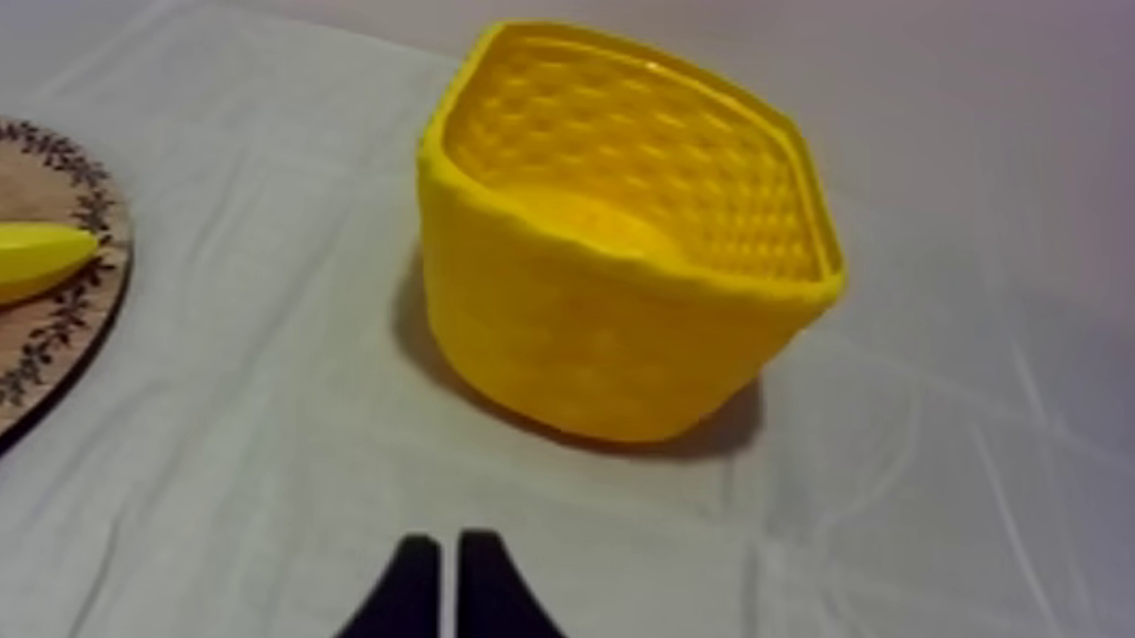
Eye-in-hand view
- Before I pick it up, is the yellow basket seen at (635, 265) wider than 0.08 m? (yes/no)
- Yes
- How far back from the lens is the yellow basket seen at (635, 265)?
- From where the picture was taken, the yellow basket seen at (635, 265) is about 11 in away.
